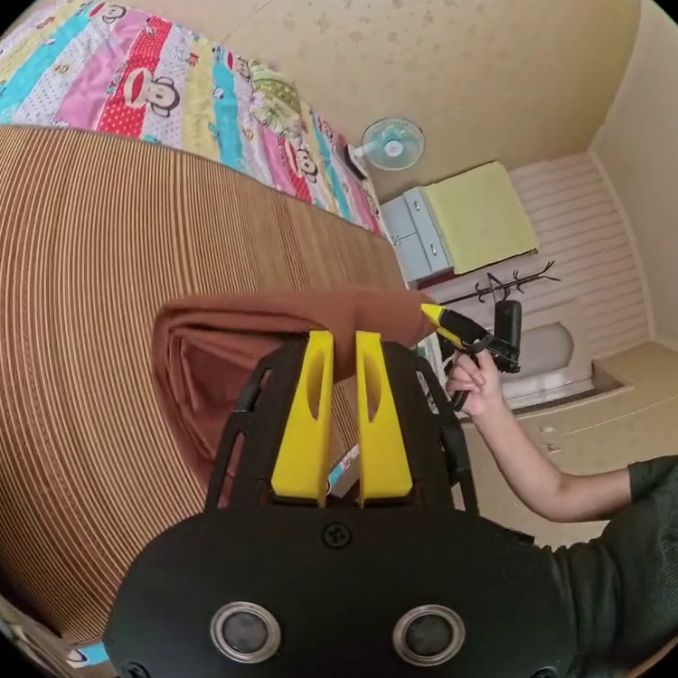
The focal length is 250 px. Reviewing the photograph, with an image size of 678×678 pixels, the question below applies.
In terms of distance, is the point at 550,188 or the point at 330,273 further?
the point at 550,188

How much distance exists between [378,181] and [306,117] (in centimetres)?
155.5

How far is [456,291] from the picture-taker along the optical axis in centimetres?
350.6

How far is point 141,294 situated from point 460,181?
3820 mm

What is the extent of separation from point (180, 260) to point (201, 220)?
6.16 inches

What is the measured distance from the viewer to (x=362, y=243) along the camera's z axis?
1517 millimetres

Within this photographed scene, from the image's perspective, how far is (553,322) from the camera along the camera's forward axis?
303.9 cm

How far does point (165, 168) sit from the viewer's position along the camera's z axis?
0.530 metres

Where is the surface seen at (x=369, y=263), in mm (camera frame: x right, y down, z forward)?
(182, -462, 1507)

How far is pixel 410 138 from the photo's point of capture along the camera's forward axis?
1.566 meters

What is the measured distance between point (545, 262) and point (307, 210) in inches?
148.44

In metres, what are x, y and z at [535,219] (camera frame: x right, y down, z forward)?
(2.951, -1.817, 2.862)

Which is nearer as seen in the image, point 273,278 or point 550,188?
point 273,278

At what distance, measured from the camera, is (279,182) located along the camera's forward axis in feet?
3.196

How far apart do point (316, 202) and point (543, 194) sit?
3.866 m

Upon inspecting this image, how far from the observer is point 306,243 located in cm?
102.3

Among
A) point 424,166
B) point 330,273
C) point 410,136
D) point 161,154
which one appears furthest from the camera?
point 424,166

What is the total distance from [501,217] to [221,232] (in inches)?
140.01

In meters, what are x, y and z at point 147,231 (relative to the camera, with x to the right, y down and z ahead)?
(-0.461, -0.253, 0.479)

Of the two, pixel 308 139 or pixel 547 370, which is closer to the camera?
pixel 308 139

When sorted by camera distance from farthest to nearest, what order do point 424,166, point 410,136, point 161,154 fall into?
point 424,166 > point 410,136 > point 161,154

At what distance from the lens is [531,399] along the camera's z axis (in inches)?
130.94

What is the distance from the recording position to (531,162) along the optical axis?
259.1cm
